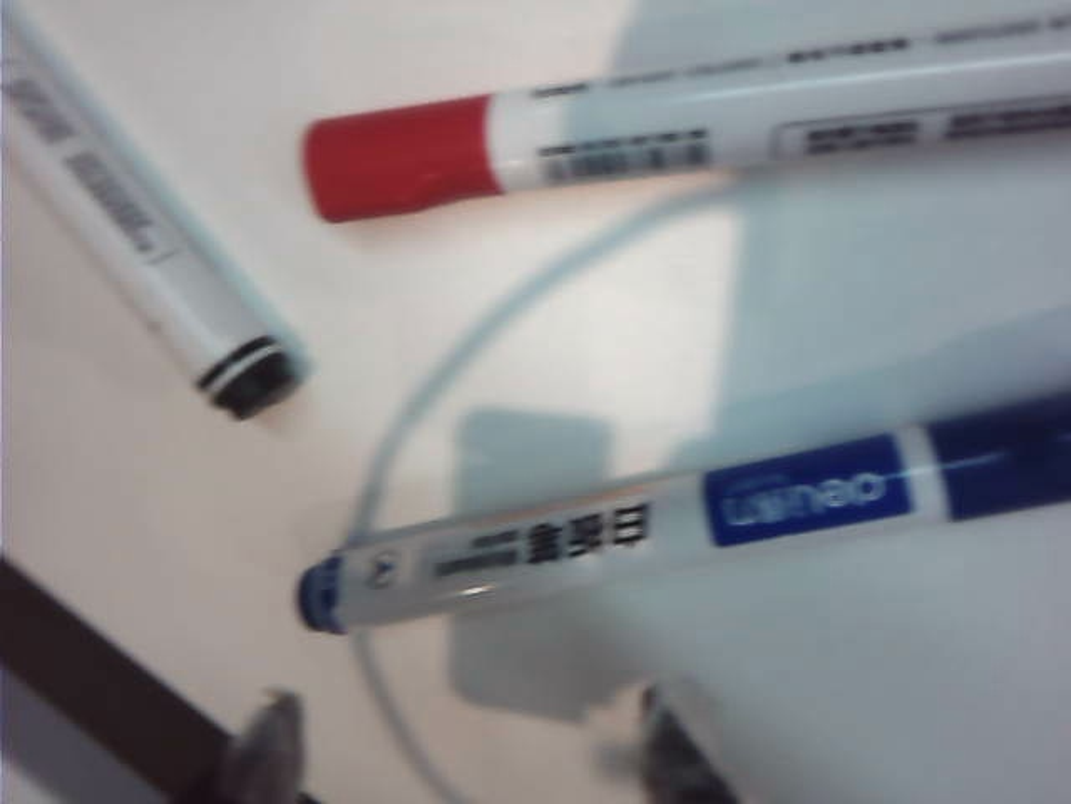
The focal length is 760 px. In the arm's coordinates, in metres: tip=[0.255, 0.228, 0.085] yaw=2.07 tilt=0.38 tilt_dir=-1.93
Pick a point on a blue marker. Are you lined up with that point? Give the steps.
Blue marker: at (670, 536)
Spot straight below the gripper: (548, 569)
Gap right in the image ≈ 0.020 m
Gap up in the image ≈ 0.009 m
Image right, in the arm's axes = (cos(yaw), sin(yaw)) = (cos(2.07), sin(2.07)) = (-0.479, 0.878)
Image up, in the arm's axes = (-sin(yaw), cos(yaw)) = (-0.878, -0.479)
Move = gap right × image right + gap up × image up = 0.020 × (-0.479, 0.878) + 0.009 × (-0.878, -0.479) = (-0.017, 0.013) m
New position = tip + move = (0.255, 0.228) + (-0.017, 0.013) = (0.238, 0.241) m
Distance to move = √((-0.017)² + 0.013²) = 0.021 m
Lined up (within 0.02 m)? 0.021 ≥ 0.02, so no
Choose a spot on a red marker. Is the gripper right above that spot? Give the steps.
Red marker: at (670, 141)
Spot straight below the gripper: (548, 569)
Gap right in the image ≈ 0.017 m
Gap up in the image ≈ 0.068 m
Image right, in the arm's axes = (cos(yaw), sin(yaw)) = (cos(2.07), sin(2.07)) = (-0.479, 0.878)
Image up, in the arm's axes = (-sin(yaw), cos(yaw)) = (-0.878, -0.479)
Move = gap right × image right + gap up × image up = 0.017 × (-0.479, 0.878) + 0.068 × (-0.878, -0.479) = (-0.068, -0.018) m
New position = tip + move = (0.255, 0.228) + (-0.068, -0.018) = (0.187, 0.210) m
Distance to move = √((-0.068)² + (-0.018)²) = 0.070 m
Lined up (within 0.02 m)? 0.070 ≥ 0.02, so no
